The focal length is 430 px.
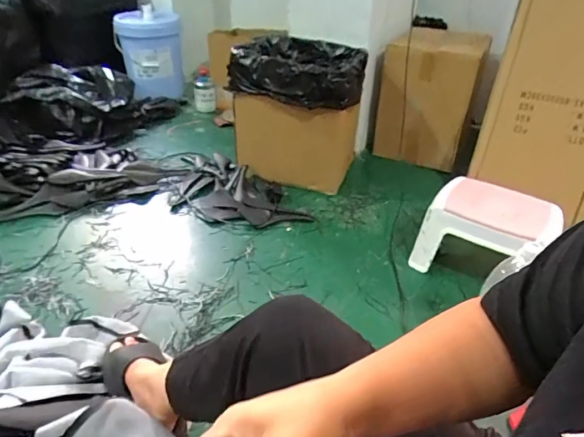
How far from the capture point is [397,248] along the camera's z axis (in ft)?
4.104

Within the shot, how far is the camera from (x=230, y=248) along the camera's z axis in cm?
123.5

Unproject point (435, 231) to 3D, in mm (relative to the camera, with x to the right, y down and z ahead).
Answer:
(360, 33, 1091)

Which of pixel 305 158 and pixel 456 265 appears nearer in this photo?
pixel 456 265

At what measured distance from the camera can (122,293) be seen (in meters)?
1.073

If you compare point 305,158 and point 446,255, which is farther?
point 305,158

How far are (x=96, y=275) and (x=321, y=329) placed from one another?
0.821 m

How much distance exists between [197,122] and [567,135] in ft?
4.736

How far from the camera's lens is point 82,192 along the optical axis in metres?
1.353

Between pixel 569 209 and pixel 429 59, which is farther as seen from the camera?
pixel 429 59

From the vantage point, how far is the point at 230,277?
1.130 meters

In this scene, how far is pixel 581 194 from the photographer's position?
4.198ft

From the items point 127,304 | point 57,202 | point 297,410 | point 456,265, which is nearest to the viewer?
point 297,410

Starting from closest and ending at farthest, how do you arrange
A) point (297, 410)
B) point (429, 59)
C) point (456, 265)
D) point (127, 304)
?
1. point (297, 410)
2. point (127, 304)
3. point (456, 265)
4. point (429, 59)

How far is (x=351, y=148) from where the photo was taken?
5.424ft

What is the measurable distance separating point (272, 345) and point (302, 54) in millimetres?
1262

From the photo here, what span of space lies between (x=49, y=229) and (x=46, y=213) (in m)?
0.072

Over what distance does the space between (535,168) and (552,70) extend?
0.286 meters

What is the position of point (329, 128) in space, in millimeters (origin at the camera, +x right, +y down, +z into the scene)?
(122, -293, 1419)

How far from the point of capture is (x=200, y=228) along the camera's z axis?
50.56 inches

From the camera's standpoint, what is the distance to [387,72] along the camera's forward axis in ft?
4.844

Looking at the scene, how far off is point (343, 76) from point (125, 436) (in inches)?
40.75

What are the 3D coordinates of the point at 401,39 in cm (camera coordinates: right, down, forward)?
(42.4, -69.6, 169.1)
